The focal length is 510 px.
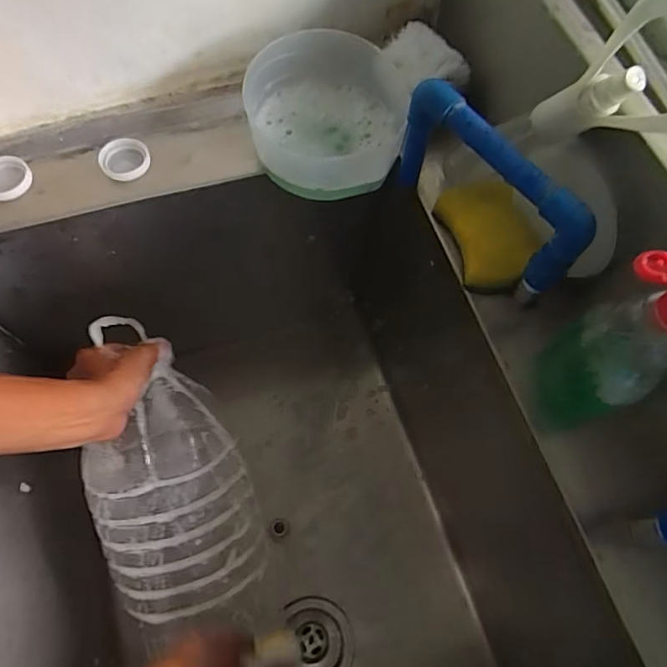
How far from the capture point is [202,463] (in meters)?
0.506

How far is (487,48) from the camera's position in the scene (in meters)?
0.517

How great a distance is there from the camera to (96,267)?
54.7 centimetres

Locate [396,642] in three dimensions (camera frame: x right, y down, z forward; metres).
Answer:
(0.084, 0.410, 0.674)

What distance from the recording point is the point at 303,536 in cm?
72.3

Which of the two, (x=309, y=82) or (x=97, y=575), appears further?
(x=97, y=575)

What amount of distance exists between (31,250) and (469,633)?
0.716m

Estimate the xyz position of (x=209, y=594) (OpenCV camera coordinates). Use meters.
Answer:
(-0.127, 0.267, 0.520)

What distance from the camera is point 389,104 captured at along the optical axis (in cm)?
51.0

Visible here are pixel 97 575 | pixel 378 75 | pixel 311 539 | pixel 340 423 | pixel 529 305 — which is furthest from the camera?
pixel 340 423

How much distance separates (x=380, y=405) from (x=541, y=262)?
463 mm

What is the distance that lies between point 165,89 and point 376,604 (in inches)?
26.67

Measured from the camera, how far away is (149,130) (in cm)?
50.9

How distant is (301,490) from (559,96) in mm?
597

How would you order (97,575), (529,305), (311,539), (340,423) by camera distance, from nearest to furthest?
(529,305) → (97,575) → (311,539) → (340,423)

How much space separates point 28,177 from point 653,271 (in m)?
0.511

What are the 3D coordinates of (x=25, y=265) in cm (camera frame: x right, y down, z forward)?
(-30.4, -6.8, 50.1)

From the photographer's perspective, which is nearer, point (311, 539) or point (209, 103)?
point (209, 103)

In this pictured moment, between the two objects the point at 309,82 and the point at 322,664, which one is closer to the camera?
the point at 309,82

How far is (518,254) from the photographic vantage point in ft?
1.443

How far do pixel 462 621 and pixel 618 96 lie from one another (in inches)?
26.13

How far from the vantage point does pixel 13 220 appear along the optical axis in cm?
45.7

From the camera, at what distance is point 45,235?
1.557 ft
